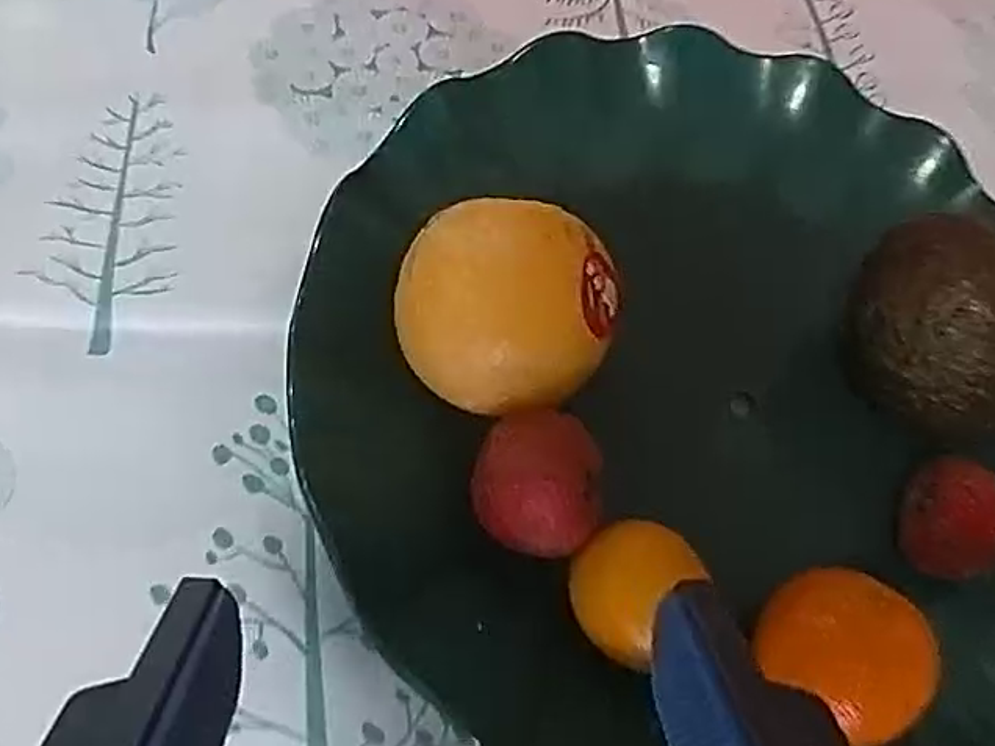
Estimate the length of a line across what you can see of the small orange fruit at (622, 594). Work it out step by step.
Actual span ~ 3.1 cm
Opposite edges: (591, 642), (666, 528)
Span in pixels = sqrt((666 - 591)**2 + (642 - 528)**2) = 136 px
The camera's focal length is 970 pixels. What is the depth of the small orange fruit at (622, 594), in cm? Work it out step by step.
Depth = focal length * actual span / span in pixels = 970 * 3.1 / 136 = 22.1 cm
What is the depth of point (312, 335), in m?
0.23
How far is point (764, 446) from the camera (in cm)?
25.1
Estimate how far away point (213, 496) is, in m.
0.24
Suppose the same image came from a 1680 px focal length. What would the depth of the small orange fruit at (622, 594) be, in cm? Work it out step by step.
Depth = focal length * actual span / span in pixels = 1680 * 3.1 / 136 = 38.3 cm
